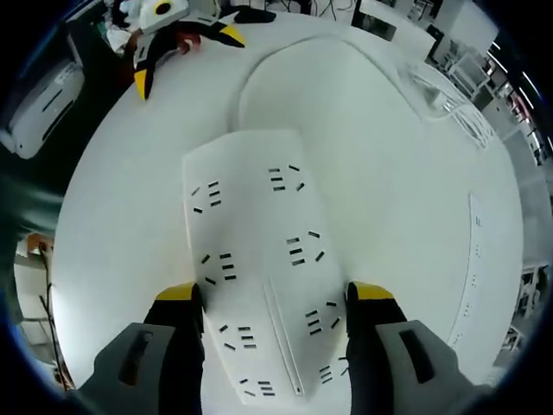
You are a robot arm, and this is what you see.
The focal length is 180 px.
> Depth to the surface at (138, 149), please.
approx. 15.2 cm
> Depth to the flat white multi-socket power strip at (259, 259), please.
approx. 9.7 cm
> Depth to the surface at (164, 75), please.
approx. 19.0 cm
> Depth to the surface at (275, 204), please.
approx. 10.7 cm
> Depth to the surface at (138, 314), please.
approx. 10.7 cm
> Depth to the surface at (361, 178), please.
approx. 14.6 cm
